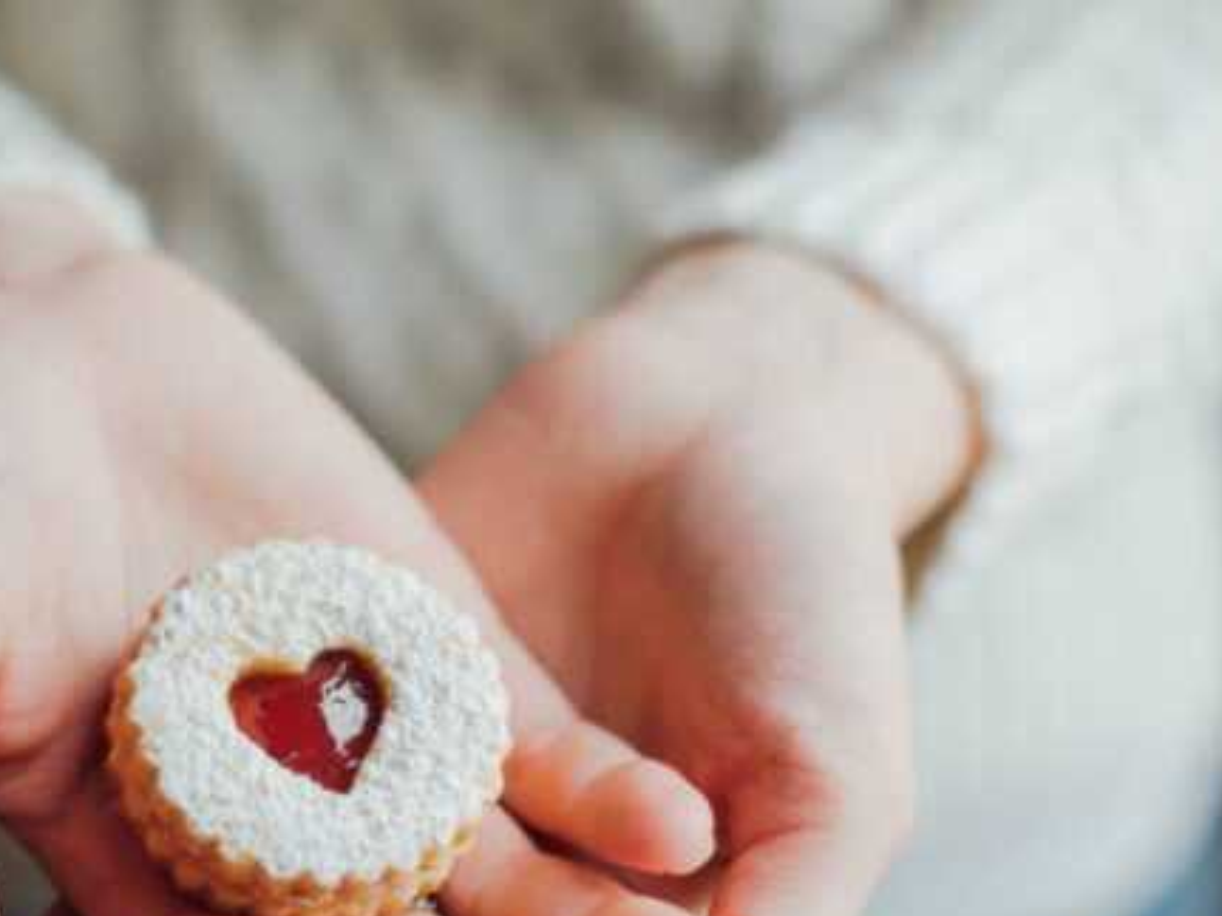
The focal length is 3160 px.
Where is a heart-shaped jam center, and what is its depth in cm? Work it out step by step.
Location: (313, 716)
Opposite edges: (231, 704), (378, 721)
Apparent span = √((378 - 231)² + (721 - 704)²) = 148 px
Actual span ≈ 2.1 cm
Depth = focal length · actual span / apparent span = 3160 · 2.1 / 148 = 44.8 cm
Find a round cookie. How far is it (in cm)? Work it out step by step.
Location: (307, 735)
Opposite edges: (111, 710), (500, 761)
Apparent span = √((500 - 111)² + (761 - 710)²) = 392 px
Actual span ≈ 5.3 cm
Depth = focal length · actual span / apparent span = 3160 · 5.3 / 392 = 42.7 cm
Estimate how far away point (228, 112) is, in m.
0.522
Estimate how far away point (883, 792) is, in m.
0.397
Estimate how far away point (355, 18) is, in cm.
51.8
